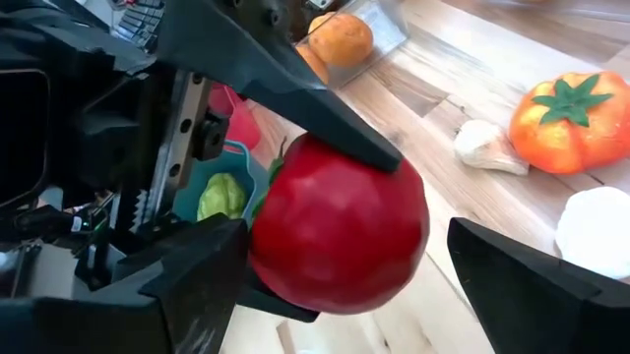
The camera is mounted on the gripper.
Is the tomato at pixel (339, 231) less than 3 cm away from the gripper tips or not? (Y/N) Y
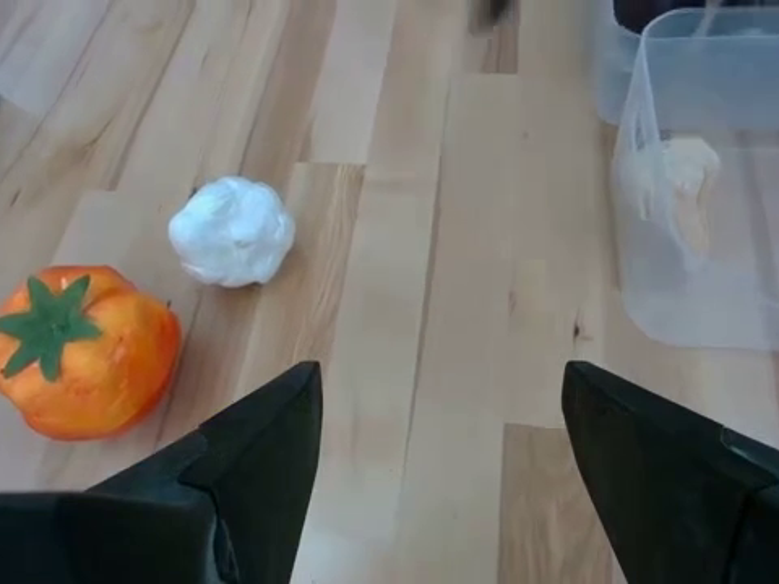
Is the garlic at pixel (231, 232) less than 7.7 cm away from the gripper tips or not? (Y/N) N
